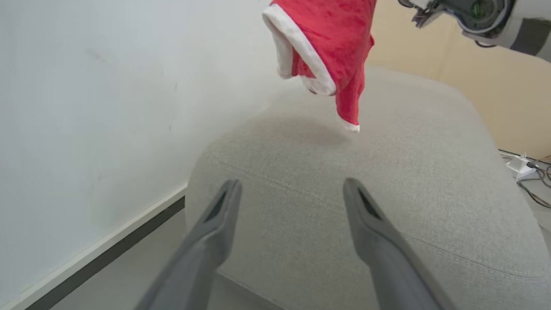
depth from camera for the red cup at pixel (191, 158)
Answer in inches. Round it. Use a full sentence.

I don't see the red cup anywhere in the frame.

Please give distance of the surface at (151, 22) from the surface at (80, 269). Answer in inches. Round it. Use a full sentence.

The distance of the surface at (151, 22) from the surface at (80, 269) is about 21 in.

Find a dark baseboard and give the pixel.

(92, 269)

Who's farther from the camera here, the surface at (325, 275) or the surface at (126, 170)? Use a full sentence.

Of the surface at (325, 275) and the surface at (126, 170), the more distant from the viewpoint is the surface at (126, 170).

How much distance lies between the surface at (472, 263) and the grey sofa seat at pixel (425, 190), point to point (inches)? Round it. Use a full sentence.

Measured in 3D, the distance from the surface at (472, 263) to the grey sofa seat at pixel (425, 190) is 4 in.

